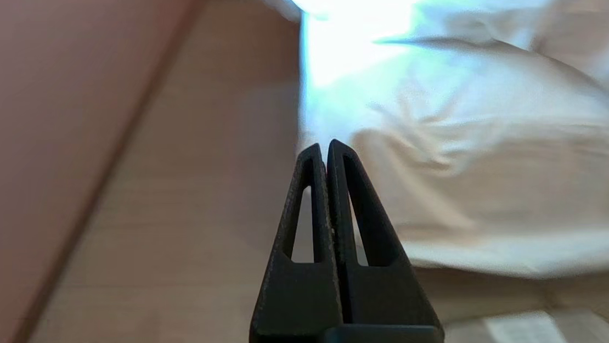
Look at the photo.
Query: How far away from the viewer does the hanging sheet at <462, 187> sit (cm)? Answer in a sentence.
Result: I'd say 50.8cm.
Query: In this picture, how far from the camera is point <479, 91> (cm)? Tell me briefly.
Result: Looks like 47.2cm.
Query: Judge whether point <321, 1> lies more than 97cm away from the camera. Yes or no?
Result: No
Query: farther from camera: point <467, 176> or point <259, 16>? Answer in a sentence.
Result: The farther one is point <259, 16>.
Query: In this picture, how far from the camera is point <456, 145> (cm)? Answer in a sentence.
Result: The depth is 47.2cm.
